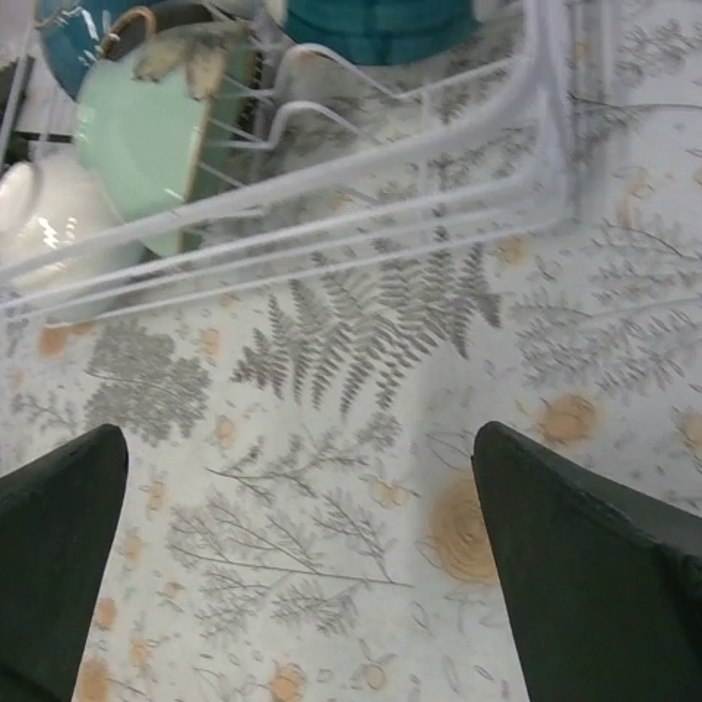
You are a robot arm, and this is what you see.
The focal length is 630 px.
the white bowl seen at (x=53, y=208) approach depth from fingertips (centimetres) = 22.8
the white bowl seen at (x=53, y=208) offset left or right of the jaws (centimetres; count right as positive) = -14.8
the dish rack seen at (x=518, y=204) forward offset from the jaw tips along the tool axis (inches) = 6.0
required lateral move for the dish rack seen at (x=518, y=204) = right
